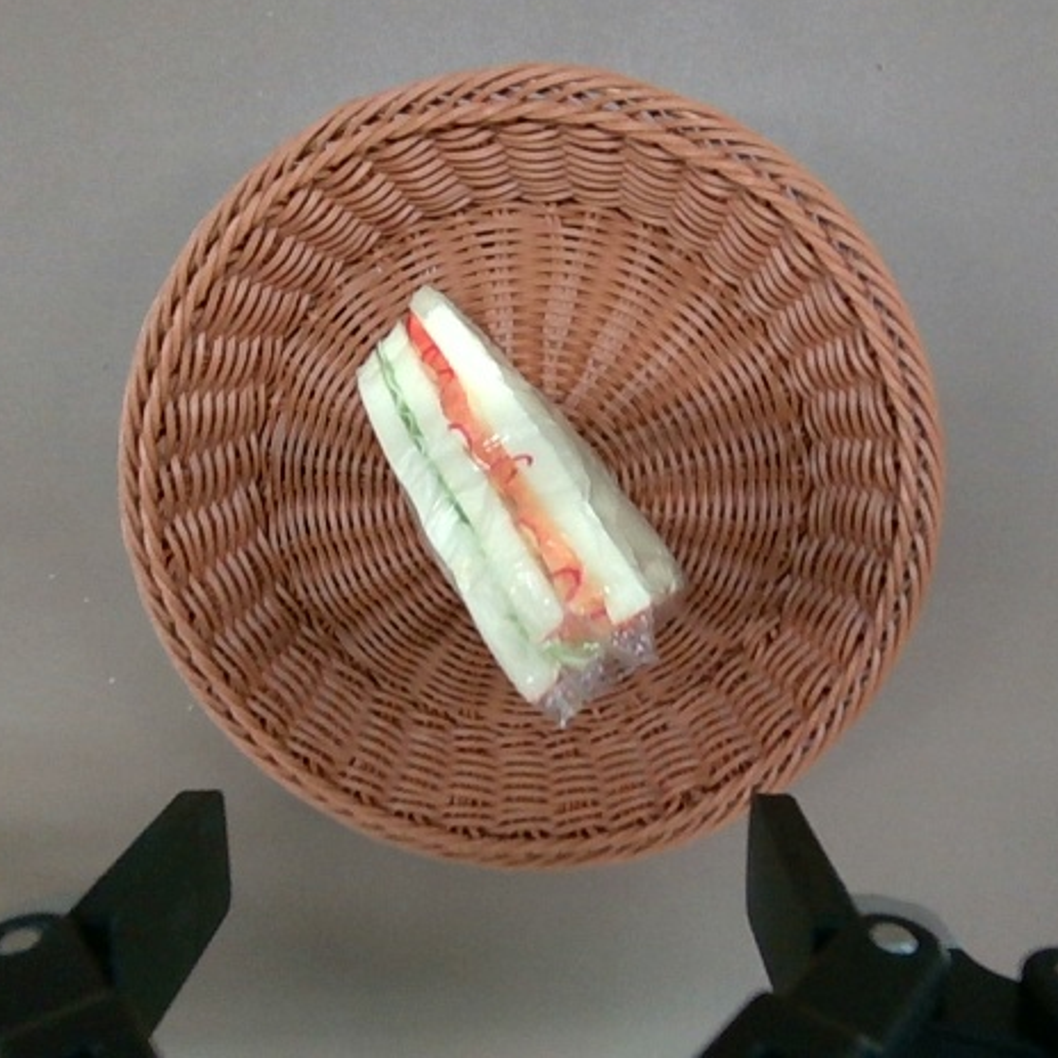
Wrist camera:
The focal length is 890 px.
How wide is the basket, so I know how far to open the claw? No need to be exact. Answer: ~288 millimetres
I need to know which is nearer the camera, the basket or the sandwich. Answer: the sandwich
